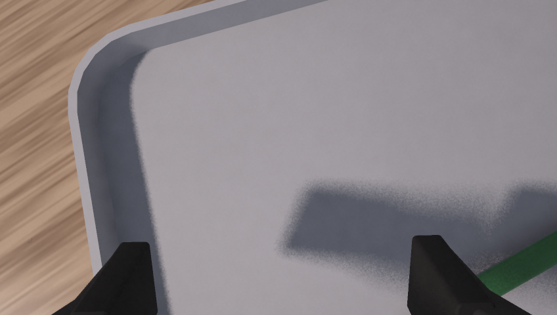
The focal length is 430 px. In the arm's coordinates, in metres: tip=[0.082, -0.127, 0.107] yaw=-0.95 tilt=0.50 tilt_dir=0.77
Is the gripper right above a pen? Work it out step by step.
Pen: pixel (521, 266)
Where the gripper would land: (290, 265)
Gap right in the picture ≈ 0.086 m
Gap up in the picture ≈ -0.001 m
Picture right, in the arm's axes = (cos(yaw), sin(yaw)) = (cos(-0.95), sin(-0.95)) = (0.582, -0.813)
Picture up, in the arm's axes = (-sin(yaw), cos(yaw)) = (0.813, 0.582)
Move = gap right × picture right + gap up × picture up = 0.086 × (0.582, -0.813) + (-0.001) × (0.813, 0.582) = (0.049, -0.070) m
Goal = tip + move = (0.082, -0.127) + (0.049, -0.070) = (0.131, -0.197) m
Length of the move = √(0.049² + (-0.070)²) = 0.085 m
Lined up (within 0.02 m)? 0.085 ≥ 0.02, so no
